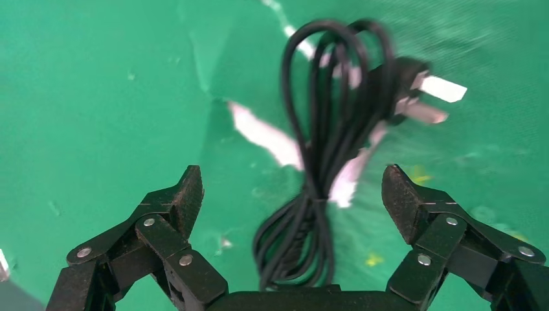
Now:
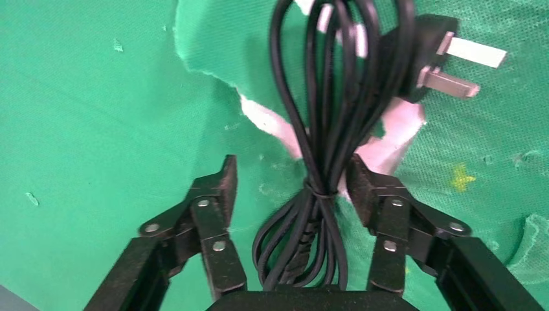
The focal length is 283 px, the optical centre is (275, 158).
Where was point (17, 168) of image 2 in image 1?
[41, 181]
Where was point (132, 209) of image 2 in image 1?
hidden
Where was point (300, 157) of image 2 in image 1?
[285, 165]
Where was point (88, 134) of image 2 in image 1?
[105, 149]
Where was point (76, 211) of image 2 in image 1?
[93, 217]
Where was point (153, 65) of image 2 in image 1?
[161, 91]
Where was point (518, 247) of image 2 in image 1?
hidden
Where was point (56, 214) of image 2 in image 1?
[75, 221]
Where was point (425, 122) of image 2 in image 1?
[384, 131]
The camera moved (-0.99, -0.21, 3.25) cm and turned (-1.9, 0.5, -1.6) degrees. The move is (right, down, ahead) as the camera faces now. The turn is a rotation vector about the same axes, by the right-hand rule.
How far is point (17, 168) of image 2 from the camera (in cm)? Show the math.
In image 1: (41, 181)
Lens distortion: small
Without the rotation = (41, 181) rotated by (1.9, -0.5, 1.6) degrees = (37, 165)
Shift in x = 37 − 17 = 20 px
Pixels from centre = 37 − 275 = -238 px
Depth = (focal length × move right − pixels from centre × move ahead) ÷ shift = (283 × (-0.99) − (-238) × 3.25) ÷ 20 = (-280.17 − (-773.5)) ÷ 20 = 493.33 ÷ 20 = 24.7 cm
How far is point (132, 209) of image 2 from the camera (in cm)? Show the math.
In image 1: hidden, so can't triangulate
Estimated depth ≈ 22.6 cm
